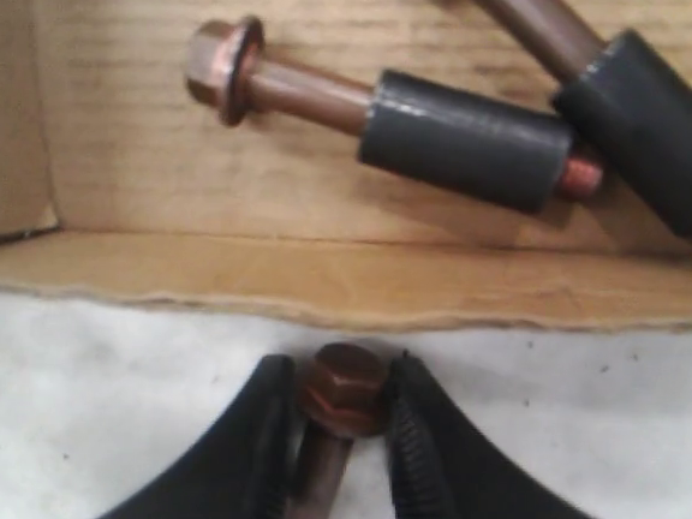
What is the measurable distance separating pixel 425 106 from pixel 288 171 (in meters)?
0.03

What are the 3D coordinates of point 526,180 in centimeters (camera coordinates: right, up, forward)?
(3.2, 1.4, 10.5)

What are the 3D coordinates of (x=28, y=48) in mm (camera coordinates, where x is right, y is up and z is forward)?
(-64, 43, 118)

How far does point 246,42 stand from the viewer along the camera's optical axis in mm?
106

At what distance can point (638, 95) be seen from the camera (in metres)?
0.10

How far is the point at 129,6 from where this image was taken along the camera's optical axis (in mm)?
117

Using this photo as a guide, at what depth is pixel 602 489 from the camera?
5.02 inches

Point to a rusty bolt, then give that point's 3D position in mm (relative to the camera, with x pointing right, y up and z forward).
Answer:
(318,477), at (-5, -43, 119)

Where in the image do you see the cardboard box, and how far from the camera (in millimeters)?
(318, 274), 105 millimeters

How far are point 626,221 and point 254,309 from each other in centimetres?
7.7

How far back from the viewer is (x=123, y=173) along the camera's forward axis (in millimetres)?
122

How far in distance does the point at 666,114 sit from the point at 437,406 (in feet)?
0.21

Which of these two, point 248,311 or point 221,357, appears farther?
point 221,357

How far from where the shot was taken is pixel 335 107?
107 millimetres

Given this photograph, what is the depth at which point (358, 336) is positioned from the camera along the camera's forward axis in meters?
0.13

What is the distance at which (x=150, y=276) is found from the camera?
0.322ft

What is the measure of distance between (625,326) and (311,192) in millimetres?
63

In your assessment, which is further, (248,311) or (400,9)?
(400,9)
